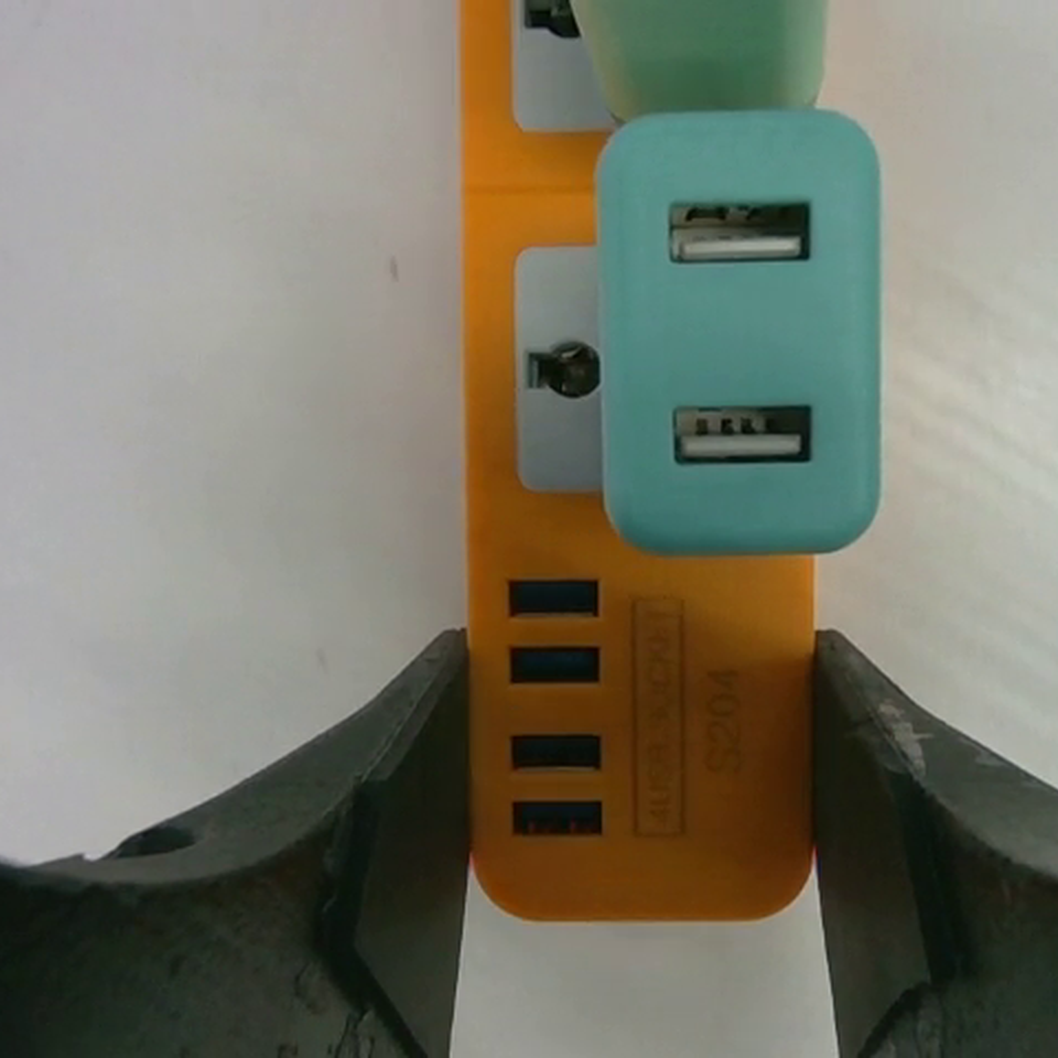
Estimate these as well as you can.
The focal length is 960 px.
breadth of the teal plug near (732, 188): 2.8 centimeters.
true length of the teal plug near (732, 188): 4.5 centimeters.
